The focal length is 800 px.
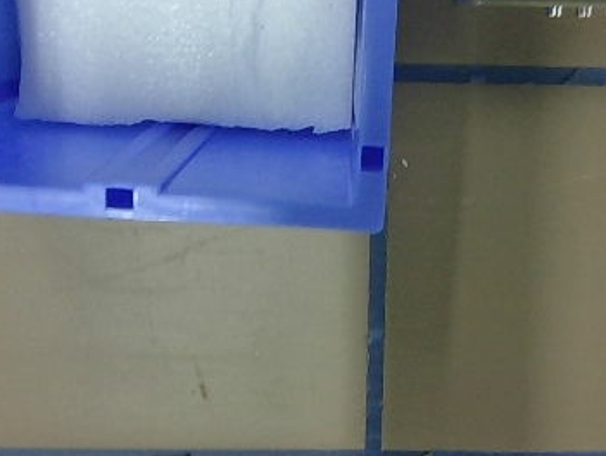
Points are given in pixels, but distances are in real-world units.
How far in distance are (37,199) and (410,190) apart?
0.207m

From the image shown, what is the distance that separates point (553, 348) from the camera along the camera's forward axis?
0.469 m

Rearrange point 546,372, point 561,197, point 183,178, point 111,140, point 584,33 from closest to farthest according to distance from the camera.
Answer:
point 183,178 < point 111,140 < point 584,33 < point 561,197 < point 546,372

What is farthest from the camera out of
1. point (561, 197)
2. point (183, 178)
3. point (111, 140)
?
point (561, 197)

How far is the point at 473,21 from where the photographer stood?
0.415 m

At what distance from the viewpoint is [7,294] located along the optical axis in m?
0.475

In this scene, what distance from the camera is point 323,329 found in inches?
18.57

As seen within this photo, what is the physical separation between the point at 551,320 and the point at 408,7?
19.9cm

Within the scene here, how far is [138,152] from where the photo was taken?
0.360 m

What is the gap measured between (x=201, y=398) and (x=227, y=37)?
218 millimetres

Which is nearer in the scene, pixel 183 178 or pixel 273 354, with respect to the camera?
pixel 183 178

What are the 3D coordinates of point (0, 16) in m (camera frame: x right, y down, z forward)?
(-0.145, -0.102, 0.393)

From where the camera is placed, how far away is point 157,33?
1.291 feet

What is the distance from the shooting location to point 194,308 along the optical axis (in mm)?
472

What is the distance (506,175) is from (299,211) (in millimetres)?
176

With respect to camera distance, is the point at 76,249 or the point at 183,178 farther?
the point at 76,249

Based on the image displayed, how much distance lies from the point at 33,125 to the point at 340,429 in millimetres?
247

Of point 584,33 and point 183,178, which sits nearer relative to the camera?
point 183,178

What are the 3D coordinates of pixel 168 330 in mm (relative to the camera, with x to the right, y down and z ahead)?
(-78, 59, 477)

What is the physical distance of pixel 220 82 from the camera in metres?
0.400

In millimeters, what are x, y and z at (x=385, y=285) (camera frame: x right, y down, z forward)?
(48, 33, 462)

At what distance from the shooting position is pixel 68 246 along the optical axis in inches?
18.28

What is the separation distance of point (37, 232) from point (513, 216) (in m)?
0.268
